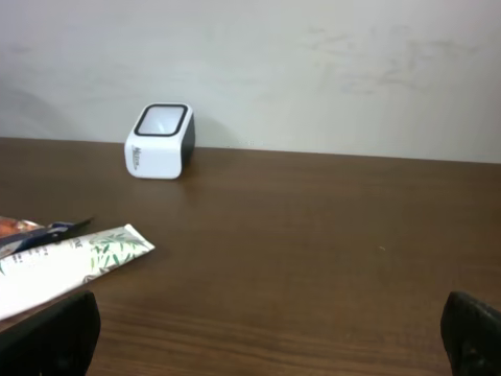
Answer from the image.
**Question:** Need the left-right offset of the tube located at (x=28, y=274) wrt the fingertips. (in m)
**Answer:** Something like 0.214 metres to the left.

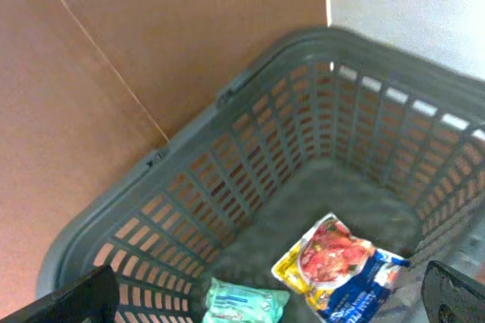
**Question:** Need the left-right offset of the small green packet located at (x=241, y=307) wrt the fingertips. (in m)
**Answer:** Something like 0.043 metres to the left.

